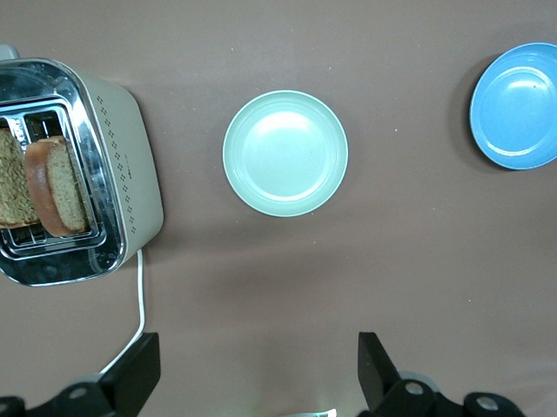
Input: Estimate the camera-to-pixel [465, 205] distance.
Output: The estimated depth of pixel [465, 205] from the camera is 590 millimeters.
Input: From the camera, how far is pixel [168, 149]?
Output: In camera coordinates, pixel [168, 149] has a depth of 543 millimeters.
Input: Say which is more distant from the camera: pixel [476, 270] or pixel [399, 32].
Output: As for pixel [476, 270] and pixel [399, 32], the farther away is pixel [476, 270].
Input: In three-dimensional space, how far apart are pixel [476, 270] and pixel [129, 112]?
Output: Going straight from pixel [476, 270] to pixel [129, 112] covers 640 millimeters.
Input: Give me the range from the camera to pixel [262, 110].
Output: Looking through the camera, pixel [262, 110] is about 527 millimeters away.
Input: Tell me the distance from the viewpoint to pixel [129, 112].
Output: Pixel [129, 112] appears at a camera distance of 465 millimeters.
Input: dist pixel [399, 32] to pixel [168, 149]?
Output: Measured point to point, pixel [399, 32] and pixel [168, 149] are 411 millimeters apart.
